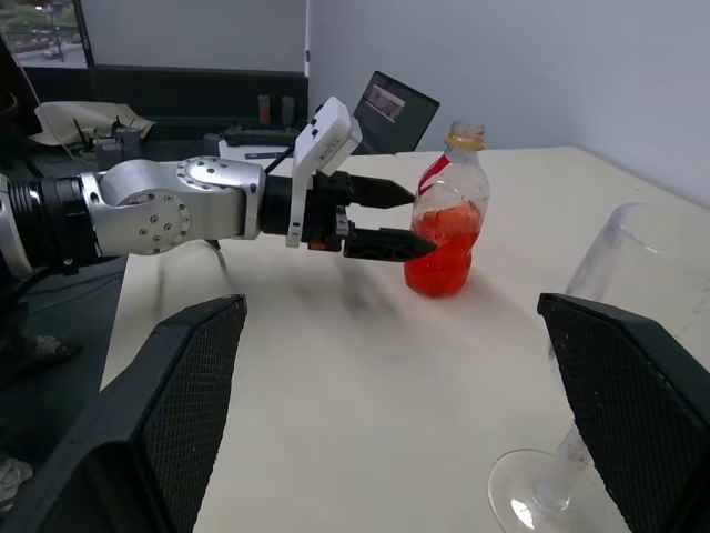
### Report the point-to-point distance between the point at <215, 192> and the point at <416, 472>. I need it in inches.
9 inches

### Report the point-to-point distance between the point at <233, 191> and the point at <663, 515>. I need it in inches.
12 inches

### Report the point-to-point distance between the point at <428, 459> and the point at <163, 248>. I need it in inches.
9 inches

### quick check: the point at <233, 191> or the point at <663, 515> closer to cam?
The point at <663, 515>

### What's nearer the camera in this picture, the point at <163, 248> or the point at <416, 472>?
The point at <416, 472>

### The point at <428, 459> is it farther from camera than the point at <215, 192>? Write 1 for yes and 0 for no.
0

